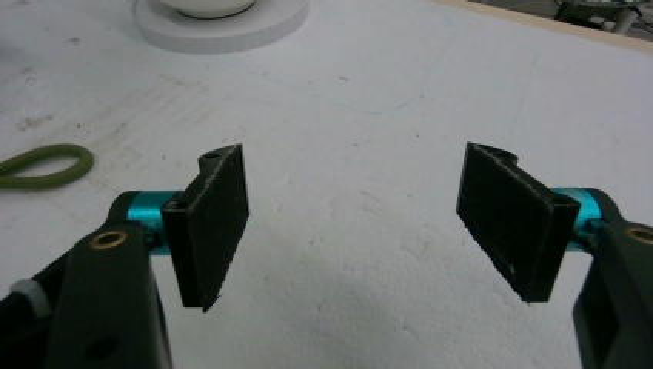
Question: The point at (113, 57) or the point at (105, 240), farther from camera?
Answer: The point at (113, 57)

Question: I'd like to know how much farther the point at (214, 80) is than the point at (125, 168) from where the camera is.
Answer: 2.2 in

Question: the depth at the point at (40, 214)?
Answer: 7.0 in

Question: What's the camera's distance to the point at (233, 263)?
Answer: 6.3 in

